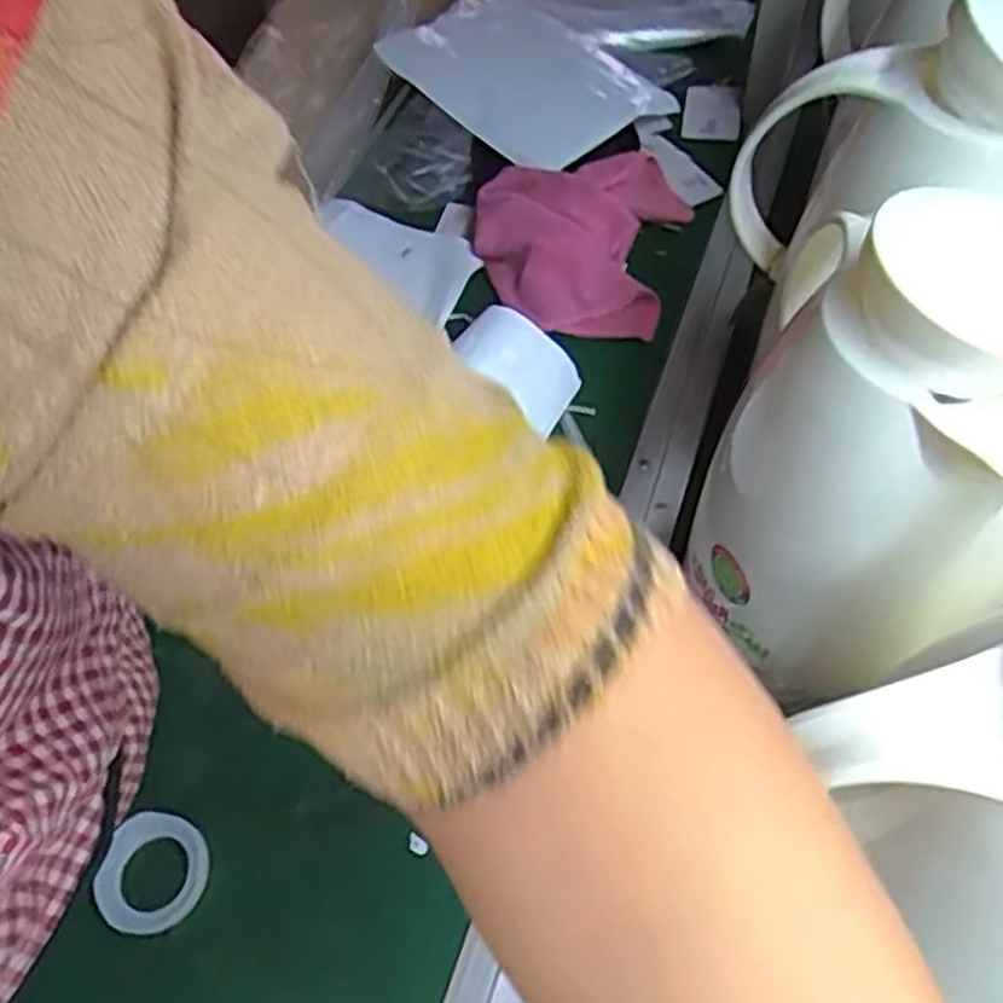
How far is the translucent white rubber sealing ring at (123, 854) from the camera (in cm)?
46.1
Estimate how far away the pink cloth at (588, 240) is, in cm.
68.3
